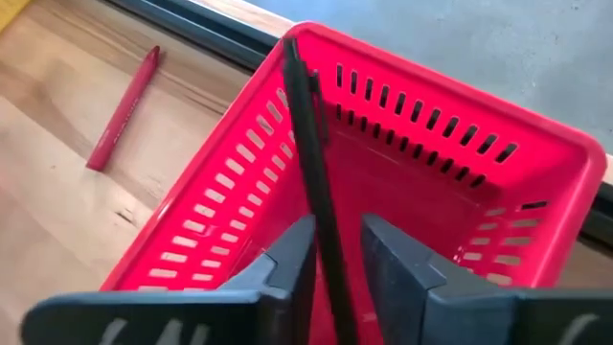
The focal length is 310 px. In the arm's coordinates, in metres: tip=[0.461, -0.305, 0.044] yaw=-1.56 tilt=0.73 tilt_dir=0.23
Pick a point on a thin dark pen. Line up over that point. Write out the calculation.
Thin dark pen: pixel (306, 144)
Where the gripper would land: (342, 225)
Offset right in the image ≈ -0.011 m
Offset up in the image ≈ 0.026 m
Image right, in the arm's axes = (cos(yaw), sin(yaw)) = (cos(-1.56), sin(-1.56)) = (0.011, -1.000)
Image up, in the arm's axes = (-sin(yaw), cos(yaw)) = (1.000, 0.011)
Move = offset right · image right + offset up · image up = -0.011 · (0.011, -1.000) + 0.026 · (1.000, 0.011) = (0.026, 0.011) m
New position = tip + move = (0.461, -0.305) + (0.026, 0.011) = (0.487, -0.294) m
Length of the move = √(0.026² + 0.011²) = 0.028 m
Lined up before moving (within 0.02 m)? 0.028 ≥ 0.02, so no
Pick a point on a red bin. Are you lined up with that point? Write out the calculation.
Red bin: pixel (432, 192)
Where the gripper would land: (342, 225)
Offset right in the image ≈ 0.039 m
Offset up in the image ≈ 0.022 m
Image right, in the arm's axes = (cos(yaw), sin(yaw)) = (cos(-1.56), sin(-1.56)) = (0.011, -1.000)
Image up, in the arm's axes = (-sin(yaw), cos(yaw)) = (1.000, 0.011)
Move = offset right · image right + offset up · image up = 0.039 · (0.011, -1.000) + 0.022 · (1.000, 0.011) = (0.022, -0.039) m
New position = tip + move = (0.461, -0.305) + (0.022, -0.039) = (0.483, -0.344) m
Length of the move = √(0.022² + (-0.039)²) = 0.045 m
Lined up (within 0.02 m)? 0.045 ≥ 0.02, so no
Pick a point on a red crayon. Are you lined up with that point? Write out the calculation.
Red crayon: pixel (122, 108)
Where the gripper would land: (342, 225)
Offset right in the image ≈ -0.140 m
Offset up in the image ≈ 0.084 m
Image right, in the arm's axes = (cos(yaw), sin(yaw)) = (cos(-1.56), sin(-1.56)) = (0.011, -1.000)
Image up, in the arm's axes = (-sin(yaw), cos(yaw)) = (1.000, 0.011)
Move = offset right · image right + offset up · image up = -0.140 · (0.011, -1.000) + 0.084 · (1.000, 0.011) = (0.082, 0.141) m
New position = tip + move = (0.461, -0.305) + (0.082, 0.141) = (0.543, -0.164) m
Length of the move = √(0.082² + 0.141²) = 0.163 m
Lined up (within 0.02 m)? 0.163 ≥ 0.02, so no
